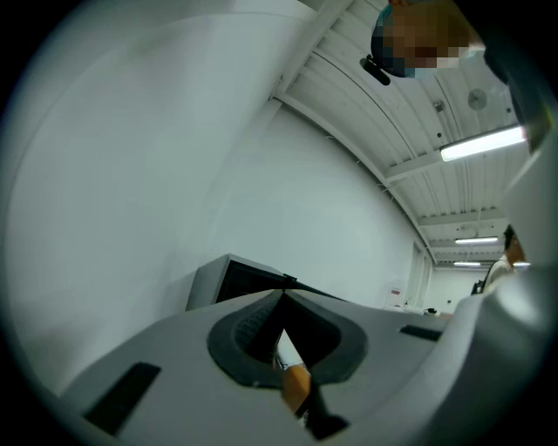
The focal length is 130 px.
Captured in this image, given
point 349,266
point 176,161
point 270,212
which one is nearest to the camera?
point 176,161

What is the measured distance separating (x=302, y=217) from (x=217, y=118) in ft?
3.393

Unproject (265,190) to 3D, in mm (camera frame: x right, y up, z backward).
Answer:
(-135, 290, -1132)

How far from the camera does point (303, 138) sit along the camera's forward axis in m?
1.404

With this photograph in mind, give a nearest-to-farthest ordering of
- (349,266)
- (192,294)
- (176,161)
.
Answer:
(176,161) < (192,294) < (349,266)

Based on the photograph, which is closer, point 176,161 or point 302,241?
point 176,161

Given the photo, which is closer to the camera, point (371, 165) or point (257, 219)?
point (257, 219)

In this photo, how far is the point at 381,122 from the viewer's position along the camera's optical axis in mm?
1194

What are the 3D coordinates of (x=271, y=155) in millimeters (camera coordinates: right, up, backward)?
(-90, 665, -1202)

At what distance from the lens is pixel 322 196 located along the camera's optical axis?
1381 millimetres

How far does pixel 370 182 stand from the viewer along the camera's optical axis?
1.853m

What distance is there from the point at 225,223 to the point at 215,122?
2.275ft

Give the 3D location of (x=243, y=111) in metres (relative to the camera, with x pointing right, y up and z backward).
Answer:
(-0.306, 0.928, -0.870)

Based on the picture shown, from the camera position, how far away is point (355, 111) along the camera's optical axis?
1222 millimetres

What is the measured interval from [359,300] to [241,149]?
2271mm

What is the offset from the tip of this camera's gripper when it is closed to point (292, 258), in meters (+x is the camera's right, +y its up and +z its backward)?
(0.097, -0.264, -1.047)

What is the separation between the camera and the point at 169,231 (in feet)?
1.991

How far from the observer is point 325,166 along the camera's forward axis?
147.0cm

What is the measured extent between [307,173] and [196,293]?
1472 millimetres

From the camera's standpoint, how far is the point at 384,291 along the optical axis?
67.87 inches

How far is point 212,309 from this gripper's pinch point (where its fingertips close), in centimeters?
6.6

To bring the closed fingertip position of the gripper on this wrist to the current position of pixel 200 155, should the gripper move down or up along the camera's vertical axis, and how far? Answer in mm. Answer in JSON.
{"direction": "up", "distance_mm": 446}

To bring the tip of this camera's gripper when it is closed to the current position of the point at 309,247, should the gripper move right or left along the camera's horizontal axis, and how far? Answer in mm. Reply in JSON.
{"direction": "right", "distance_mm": 264}

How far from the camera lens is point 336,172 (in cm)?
154.1

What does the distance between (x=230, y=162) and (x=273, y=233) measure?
704 millimetres

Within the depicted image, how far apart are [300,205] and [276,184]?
30.1 cm

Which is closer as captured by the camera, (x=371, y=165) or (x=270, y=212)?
(x=270, y=212)
